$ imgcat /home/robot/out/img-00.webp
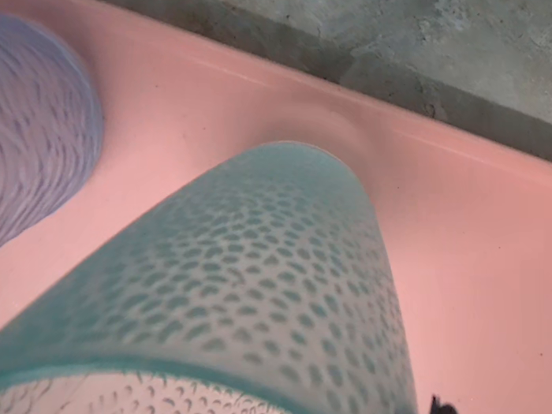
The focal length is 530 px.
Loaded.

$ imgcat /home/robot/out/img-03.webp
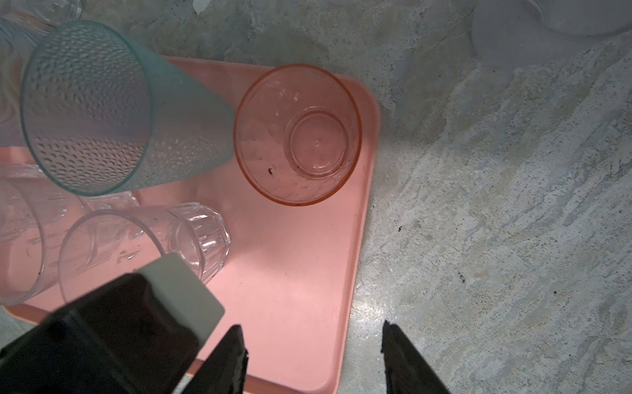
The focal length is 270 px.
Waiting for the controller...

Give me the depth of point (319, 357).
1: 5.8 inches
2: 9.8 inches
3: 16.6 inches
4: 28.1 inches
2

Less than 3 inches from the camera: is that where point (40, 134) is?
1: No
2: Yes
1

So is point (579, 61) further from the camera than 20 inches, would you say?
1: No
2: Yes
1

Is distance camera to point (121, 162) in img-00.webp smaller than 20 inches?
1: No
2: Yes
2

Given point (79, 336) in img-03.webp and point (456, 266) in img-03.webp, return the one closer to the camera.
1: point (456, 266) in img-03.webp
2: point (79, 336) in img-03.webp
2

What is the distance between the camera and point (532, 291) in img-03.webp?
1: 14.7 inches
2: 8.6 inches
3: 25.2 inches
2

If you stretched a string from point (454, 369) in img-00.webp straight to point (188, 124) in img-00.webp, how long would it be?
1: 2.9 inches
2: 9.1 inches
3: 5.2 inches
3

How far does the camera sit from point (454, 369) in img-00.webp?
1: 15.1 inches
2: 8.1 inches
2

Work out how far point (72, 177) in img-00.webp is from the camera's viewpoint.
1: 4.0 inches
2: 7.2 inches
2

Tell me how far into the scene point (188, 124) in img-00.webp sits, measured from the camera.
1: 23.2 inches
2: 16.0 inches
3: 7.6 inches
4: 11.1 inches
3

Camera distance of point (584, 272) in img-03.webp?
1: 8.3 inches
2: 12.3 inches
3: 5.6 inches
1

